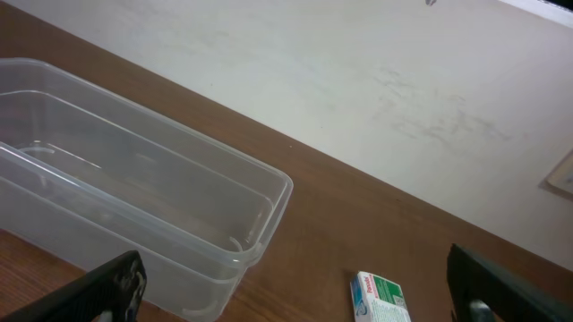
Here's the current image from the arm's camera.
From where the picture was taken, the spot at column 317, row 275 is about 334 millimetres away.
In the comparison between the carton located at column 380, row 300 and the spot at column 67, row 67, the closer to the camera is the carton located at column 380, row 300.
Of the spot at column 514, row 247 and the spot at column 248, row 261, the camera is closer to the spot at column 248, row 261.
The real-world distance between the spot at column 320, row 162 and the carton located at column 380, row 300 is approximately 332 millimetres.
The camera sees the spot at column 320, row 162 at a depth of 594 millimetres.
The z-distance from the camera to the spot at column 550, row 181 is 563 millimetres.
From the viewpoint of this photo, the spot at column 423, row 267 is 423 millimetres away.
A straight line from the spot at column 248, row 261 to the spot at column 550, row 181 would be 660 millimetres long.
